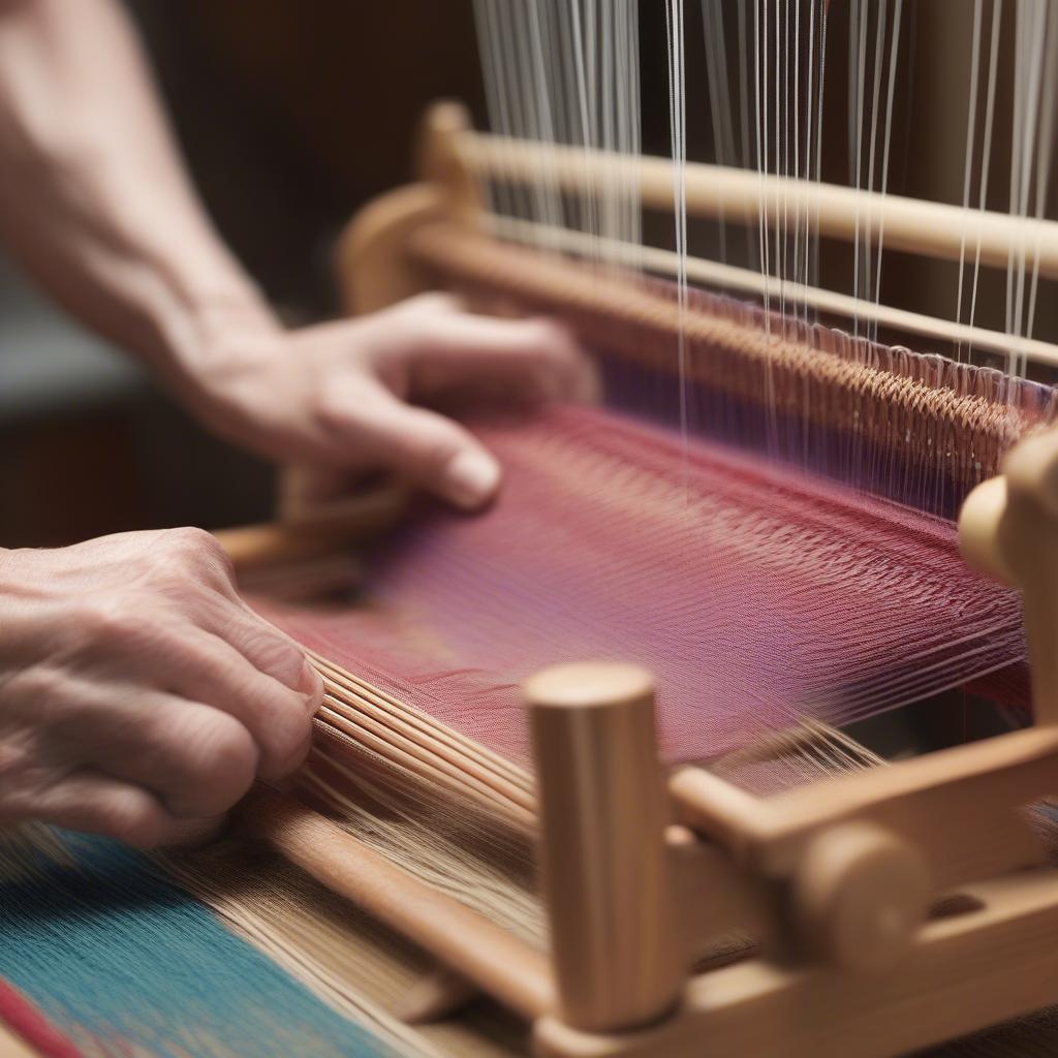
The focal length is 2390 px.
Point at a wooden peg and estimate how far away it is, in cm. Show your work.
Location: (605, 845)
Edge pixels: (586, 664), (621, 1026)
Apparent size = √((621 − 586)² + (1026 − 664)²) = 364 px
Actual size ≈ 9.9 cm
Distance = focal length × actual size ÷ apparent size = 2390 × 9.9 ÷ 364 = 65.0 cm
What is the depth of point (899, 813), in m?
0.685
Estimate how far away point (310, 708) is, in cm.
77.2
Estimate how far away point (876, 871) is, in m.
0.662
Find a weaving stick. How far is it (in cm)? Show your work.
Location: (404, 901)
Edge pixels: (246, 800), (553, 1001)
Apparent size = √((553 − 246)² + (1001 − 800)²) = 367 px
Actual size ≈ 11.1 cm
Distance = focal length × actual size ÷ apparent size = 2390 × 11.1 ÷ 367 = 72.3 cm
